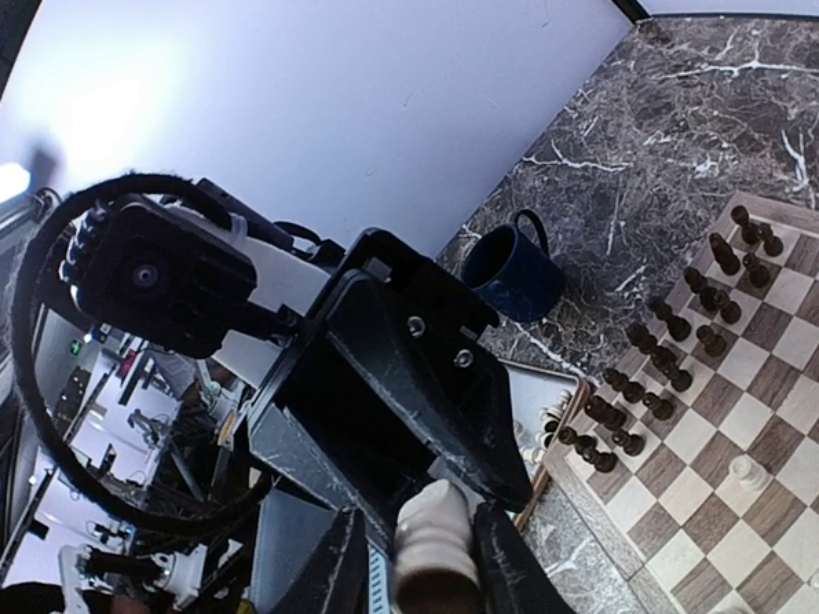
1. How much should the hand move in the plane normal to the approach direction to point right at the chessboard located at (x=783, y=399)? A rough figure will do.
Right by 22 cm / down by 7 cm.
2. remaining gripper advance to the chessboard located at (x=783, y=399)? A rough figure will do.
~11 cm.
